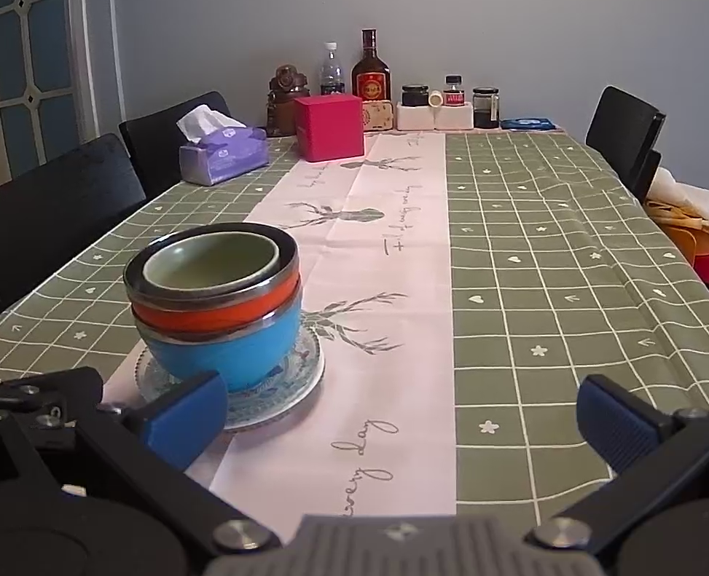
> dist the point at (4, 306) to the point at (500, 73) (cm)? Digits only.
121.0
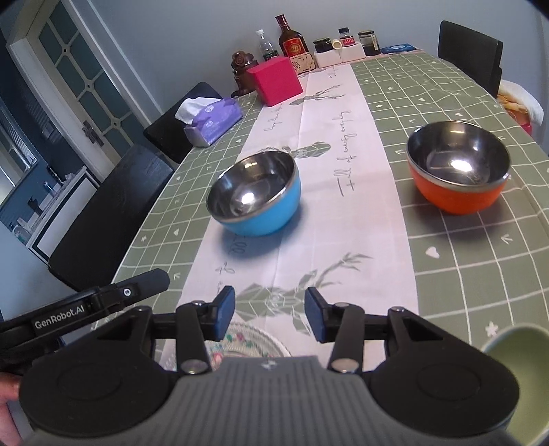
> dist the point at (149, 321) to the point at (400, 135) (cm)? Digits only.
43.7
